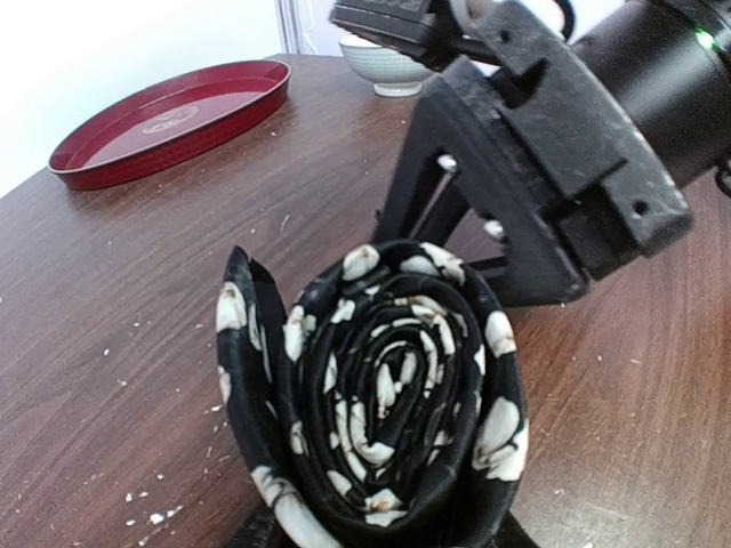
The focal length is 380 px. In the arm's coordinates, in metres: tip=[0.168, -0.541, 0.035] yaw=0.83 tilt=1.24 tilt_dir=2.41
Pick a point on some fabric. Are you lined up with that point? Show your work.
Fabric: pixel (374, 400)
Where the gripper would land if it went straight down: (379, 481)
Error right in the picture ≈ 0.000 m
Error up in the picture ≈ 0.013 m
Picture right, in the arm's axes = (cos(yaw), sin(yaw)) = (cos(0.83), sin(0.83)) = (0.675, 0.738)
Picture up, in the arm's axes = (-sin(yaw), cos(yaw)) = (-0.738, 0.675)
Move = error right × picture right + error up × picture up = 0.000 × (0.675, 0.738) + 0.013 × (-0.738, 0.675) = (-0.010, 0.009) m
New position = tip + move = (0.168, -0.541) + (-0.010, 0.009) = (0.158, -0.532) m
Distance to move = √((-0.010)² + 0.009²) = 0.013 m
Lined up (within 0.02 m)? 0.013 < 0.02, so yes
